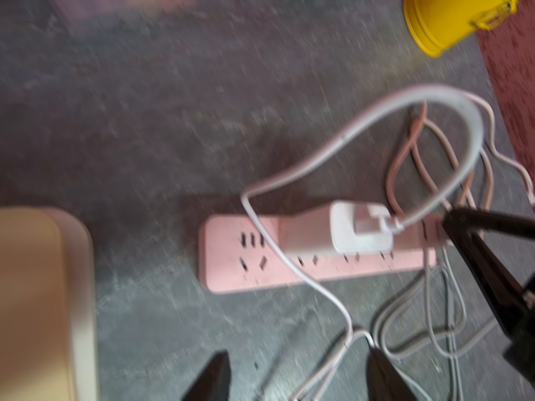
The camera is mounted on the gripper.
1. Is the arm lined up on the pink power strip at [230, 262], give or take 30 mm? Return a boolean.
False
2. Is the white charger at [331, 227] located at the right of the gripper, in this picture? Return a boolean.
True
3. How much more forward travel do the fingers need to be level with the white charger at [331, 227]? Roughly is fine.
58 mm.
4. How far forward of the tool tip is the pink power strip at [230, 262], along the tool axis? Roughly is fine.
74 mm.
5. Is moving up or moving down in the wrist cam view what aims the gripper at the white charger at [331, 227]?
Up.
